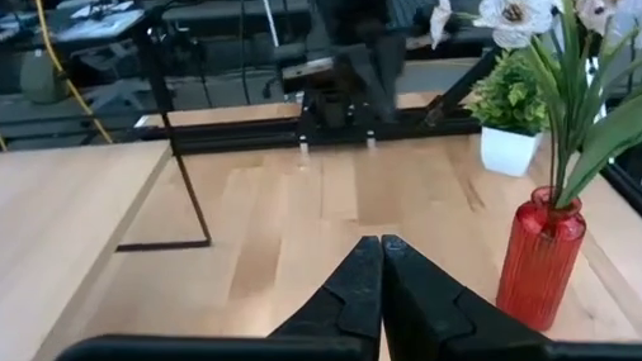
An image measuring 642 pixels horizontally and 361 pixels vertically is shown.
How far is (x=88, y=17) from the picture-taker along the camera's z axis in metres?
1.92

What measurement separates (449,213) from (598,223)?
166mm

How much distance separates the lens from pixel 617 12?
196mm

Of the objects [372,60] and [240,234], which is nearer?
[372,60]

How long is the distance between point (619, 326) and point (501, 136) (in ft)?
0.83

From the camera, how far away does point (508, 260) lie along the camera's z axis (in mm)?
344

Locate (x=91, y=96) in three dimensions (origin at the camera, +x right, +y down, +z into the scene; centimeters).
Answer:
(-156.2, -57.0, 281.6)

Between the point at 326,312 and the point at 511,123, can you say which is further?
the point at 511,123

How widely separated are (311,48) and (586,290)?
35.5 centimetres

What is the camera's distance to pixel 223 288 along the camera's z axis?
441 mm

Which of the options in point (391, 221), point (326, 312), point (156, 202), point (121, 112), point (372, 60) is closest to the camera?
point (326, 312)

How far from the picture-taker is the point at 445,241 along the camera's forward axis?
0.47 metres

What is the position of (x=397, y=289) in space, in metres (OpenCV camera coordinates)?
(0.015, 0.021, 0.078)

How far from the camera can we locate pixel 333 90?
24.87 inches

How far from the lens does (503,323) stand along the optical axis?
2.38 inches

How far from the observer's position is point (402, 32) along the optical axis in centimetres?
39.0

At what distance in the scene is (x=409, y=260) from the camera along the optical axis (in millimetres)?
87

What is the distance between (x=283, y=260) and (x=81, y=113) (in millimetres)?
2909

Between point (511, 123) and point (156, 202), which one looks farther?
point (156, 202)

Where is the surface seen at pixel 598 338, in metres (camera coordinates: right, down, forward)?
(0.242, 0.139, 0.349)

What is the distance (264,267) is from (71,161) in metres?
0.22

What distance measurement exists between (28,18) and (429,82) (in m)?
2.01

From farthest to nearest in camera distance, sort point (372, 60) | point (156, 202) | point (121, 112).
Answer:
point (121, 112), point (156, 202), point (372, 60)
